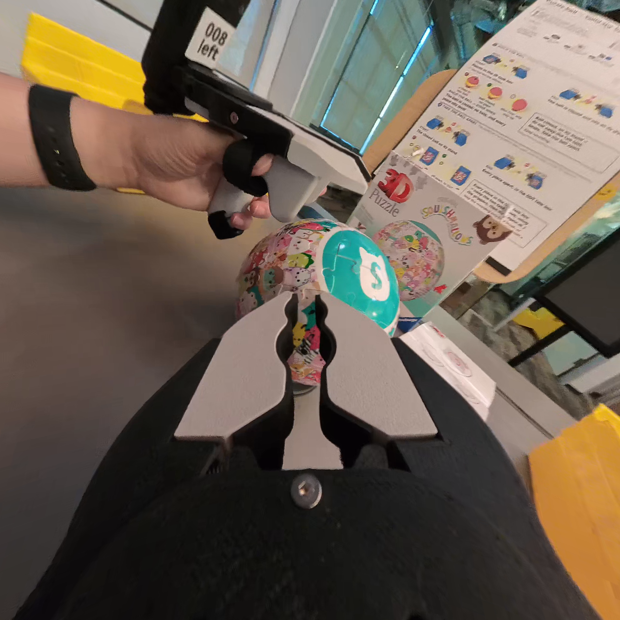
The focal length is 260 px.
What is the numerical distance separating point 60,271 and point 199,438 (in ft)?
0.723

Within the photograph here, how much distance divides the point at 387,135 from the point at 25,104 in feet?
1.587

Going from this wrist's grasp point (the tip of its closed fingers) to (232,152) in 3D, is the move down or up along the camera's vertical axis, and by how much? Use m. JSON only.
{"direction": "up", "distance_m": 0.097}

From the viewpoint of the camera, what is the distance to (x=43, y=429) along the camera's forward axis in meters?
0.132

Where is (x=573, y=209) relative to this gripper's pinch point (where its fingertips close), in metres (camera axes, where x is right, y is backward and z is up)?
(0.379, -0.227, 0.137)

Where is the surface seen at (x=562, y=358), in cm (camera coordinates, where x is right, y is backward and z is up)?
(338.6, -349.5, -64.9)

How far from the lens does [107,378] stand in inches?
6.38

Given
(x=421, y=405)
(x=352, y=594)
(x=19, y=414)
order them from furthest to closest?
(x=19, y=414), (x=421, y=405), (x=352, y=594)

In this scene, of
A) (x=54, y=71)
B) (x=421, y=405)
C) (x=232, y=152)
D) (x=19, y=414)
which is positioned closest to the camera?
(x=421, y=405)

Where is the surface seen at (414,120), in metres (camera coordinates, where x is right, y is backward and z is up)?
(0.184, -0.459, 0.334)

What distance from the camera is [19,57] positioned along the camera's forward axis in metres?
1.687

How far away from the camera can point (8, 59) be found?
5.437 feet

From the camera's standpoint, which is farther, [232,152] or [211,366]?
[232,152]

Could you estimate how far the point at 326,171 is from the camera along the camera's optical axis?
0.164 meters

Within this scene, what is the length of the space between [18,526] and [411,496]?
0.524 feet

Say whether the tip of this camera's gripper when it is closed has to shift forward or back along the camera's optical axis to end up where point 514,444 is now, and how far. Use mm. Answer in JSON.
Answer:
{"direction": "forward", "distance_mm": 197}

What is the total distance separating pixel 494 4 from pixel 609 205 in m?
2.954

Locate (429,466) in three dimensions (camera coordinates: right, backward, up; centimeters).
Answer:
(2.6, -5.8, -3.5)

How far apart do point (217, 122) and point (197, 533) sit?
7.88 inches

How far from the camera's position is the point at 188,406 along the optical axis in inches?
2.81

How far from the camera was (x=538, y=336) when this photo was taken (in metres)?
4.368

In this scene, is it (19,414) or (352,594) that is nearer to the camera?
(352,594)

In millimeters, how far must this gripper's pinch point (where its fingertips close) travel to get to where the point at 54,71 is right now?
484

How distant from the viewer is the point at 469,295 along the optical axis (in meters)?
3.109

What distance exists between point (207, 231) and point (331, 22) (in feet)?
12.049

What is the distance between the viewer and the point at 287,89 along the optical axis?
2868mm
